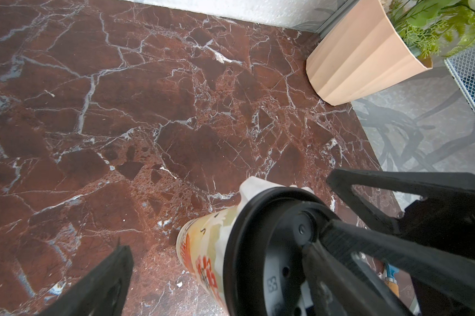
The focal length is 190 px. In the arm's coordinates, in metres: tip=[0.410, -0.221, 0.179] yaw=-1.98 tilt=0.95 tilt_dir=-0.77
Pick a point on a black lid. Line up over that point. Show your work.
Black lid: at (278, 220)
Where the gripper would land: (158, 241)
Error right in the image ~ 0.027 m
Error up in the image ~ 0.015 m
Image right, in the arm's axes = (cos(yaw), sin(yaw)) = (cos(-1.98), sin(-1.98)) = (-0.398, -0.917)
Image up, in the arm's axes = (-sin(yaw), cos(yaw)) = (0.917, -0.398)
Move = error right * image right + error up * image up = 0.027 * (-0.398, -0.917) + 0.015 * (0.917, -0.398) = (0.003, -0.031) m
Target = tip + move = (0.410, -0.221) + (0.003, -0.031) = (0.413, -0.252) m
Distance to move = sqrt(0.003**2 + (-0.031)**2) = 0.031 m
Already lined up (within 0.02 m)? 0.031 >= 0.02, so no
